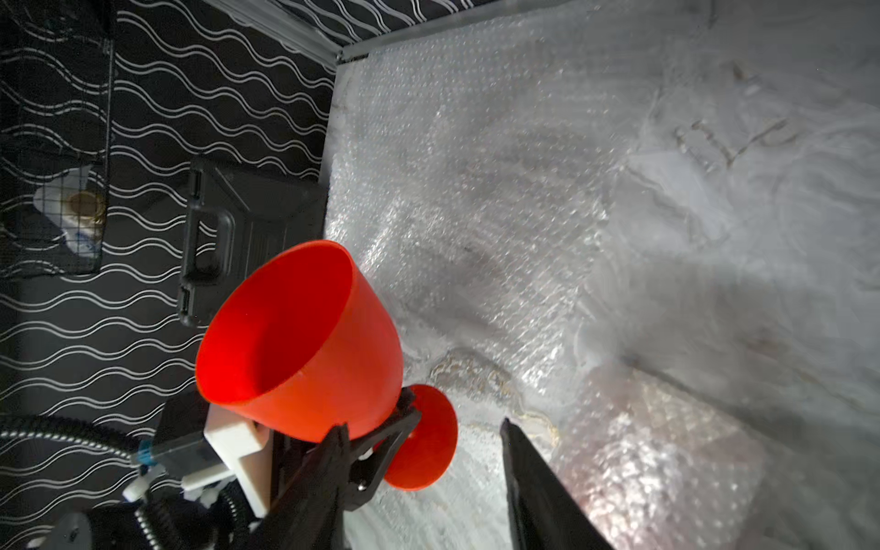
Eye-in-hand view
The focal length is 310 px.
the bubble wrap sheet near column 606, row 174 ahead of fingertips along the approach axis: 185 mm
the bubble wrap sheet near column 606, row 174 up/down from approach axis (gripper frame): 43 mm up
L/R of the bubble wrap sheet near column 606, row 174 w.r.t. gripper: right
